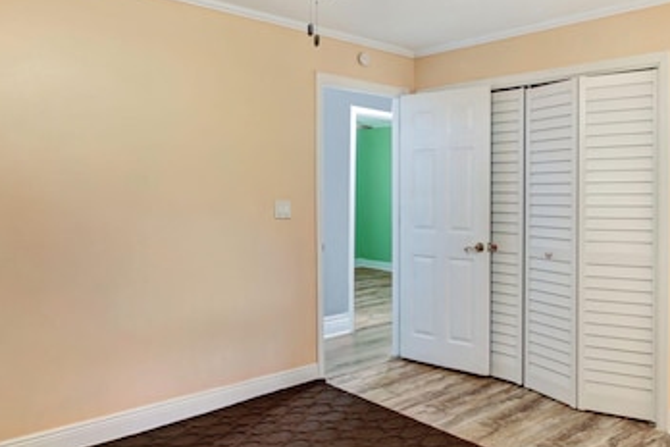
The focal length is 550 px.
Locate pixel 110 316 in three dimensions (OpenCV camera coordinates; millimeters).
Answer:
(-1157, 487, 3144)

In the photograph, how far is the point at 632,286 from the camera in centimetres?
299

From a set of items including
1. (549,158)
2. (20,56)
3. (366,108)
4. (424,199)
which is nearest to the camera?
(20,56)

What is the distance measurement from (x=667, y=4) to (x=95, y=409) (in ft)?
12.4

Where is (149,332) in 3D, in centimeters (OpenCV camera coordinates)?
(-100, 60, 327)

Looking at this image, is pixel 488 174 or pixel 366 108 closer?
pixel 488 174

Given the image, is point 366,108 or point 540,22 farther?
point 366,108

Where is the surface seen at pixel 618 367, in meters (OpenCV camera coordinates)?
(1.68, 0.85, 3.06)

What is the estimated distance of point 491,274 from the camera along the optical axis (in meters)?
3.81

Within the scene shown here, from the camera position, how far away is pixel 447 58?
4110 millimetres

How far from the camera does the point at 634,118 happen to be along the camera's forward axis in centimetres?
294

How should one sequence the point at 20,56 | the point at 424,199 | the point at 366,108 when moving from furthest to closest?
the point at 366,108
the point at 424,199
the point at 20,56

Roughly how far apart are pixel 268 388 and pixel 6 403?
1.40m

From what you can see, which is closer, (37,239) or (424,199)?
(37,239)

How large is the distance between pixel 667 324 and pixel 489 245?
1259mm

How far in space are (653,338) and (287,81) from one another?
2.76 m

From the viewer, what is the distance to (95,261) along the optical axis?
3.09 meters

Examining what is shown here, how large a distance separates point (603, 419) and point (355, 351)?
2083 millimetres

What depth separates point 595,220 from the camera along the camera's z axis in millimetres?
3114

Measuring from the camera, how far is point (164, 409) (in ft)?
10.9

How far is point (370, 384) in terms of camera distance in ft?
12.5

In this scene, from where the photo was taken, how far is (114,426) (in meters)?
3.17

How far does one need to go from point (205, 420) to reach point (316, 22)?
257 centimetres
